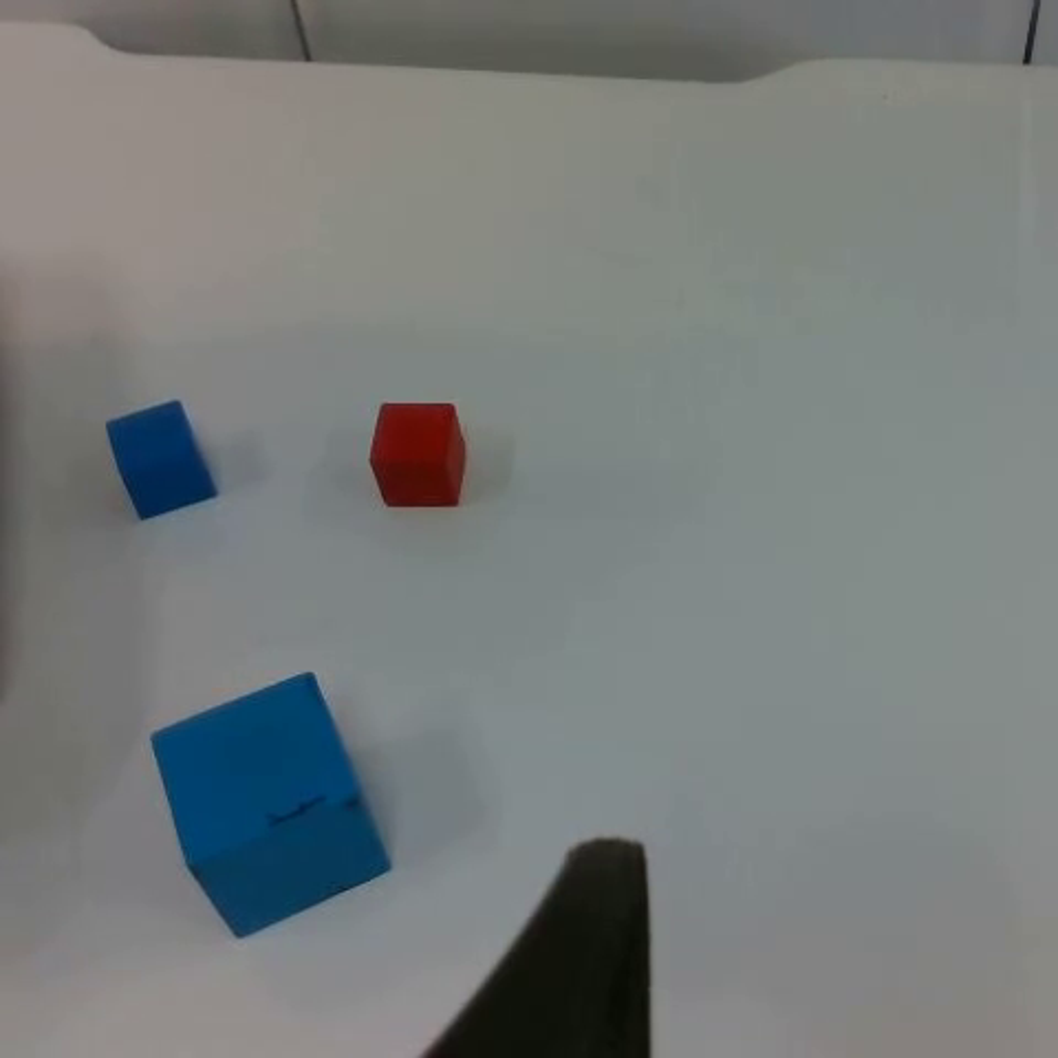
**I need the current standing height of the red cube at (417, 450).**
1.1 inches

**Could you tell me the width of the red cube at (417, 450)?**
1.4 inches

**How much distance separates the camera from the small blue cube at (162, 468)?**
20.0 inches

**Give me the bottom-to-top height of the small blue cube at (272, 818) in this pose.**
1.8 inches

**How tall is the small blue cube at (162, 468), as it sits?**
1.1 inches

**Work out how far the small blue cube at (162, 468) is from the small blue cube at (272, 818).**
7.3 inches

